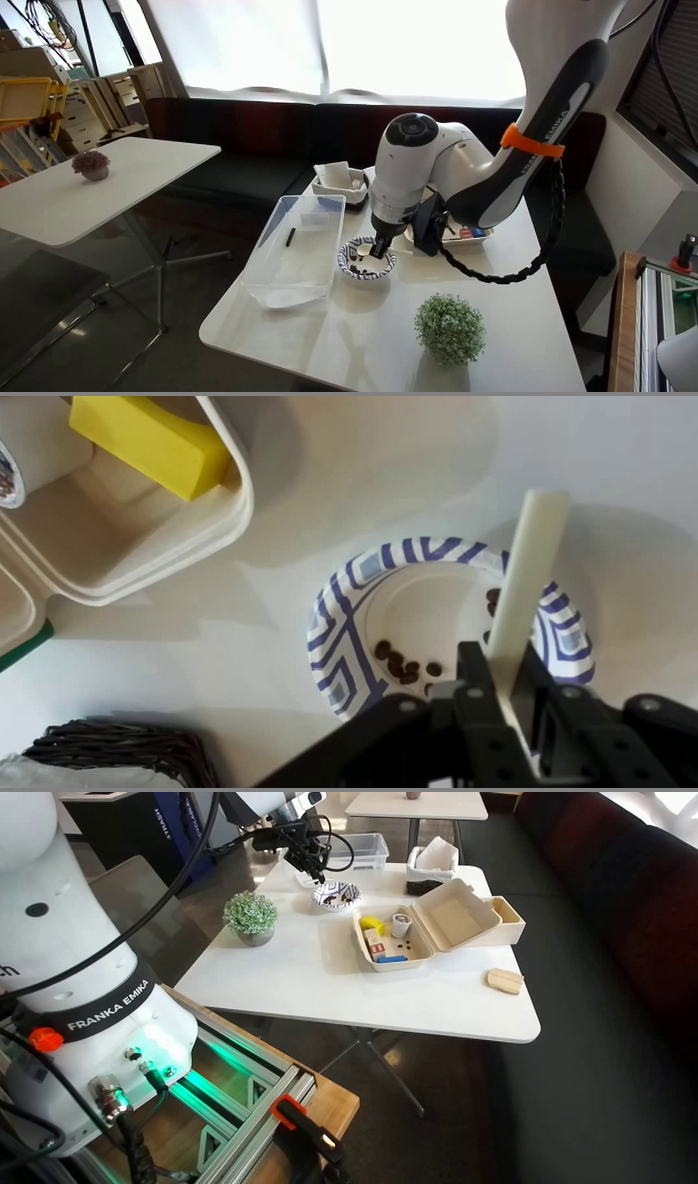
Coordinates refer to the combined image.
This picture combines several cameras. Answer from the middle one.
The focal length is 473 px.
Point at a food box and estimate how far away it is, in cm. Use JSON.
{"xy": [242, 505], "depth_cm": 21.3}
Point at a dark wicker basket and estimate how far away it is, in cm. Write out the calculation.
Pixel: (133, 747)
Edge pixels: (59, 725), (223, 784)
Size in the image = √((223 − 59)² + (784 − 725)²) = 174 px
Physical size ≈ 13.4 cm
Depth = focal length × physical size ÷ size in the image = 473 × 13.4 ÷ 174 = 36.4 cm
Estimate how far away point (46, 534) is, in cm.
25.7
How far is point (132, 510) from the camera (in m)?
0.27
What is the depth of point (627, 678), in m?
0.27
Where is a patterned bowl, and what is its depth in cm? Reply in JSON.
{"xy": [343, 686], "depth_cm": 27.5}
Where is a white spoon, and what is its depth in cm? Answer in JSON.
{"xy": [529, 579], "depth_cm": 14.1}
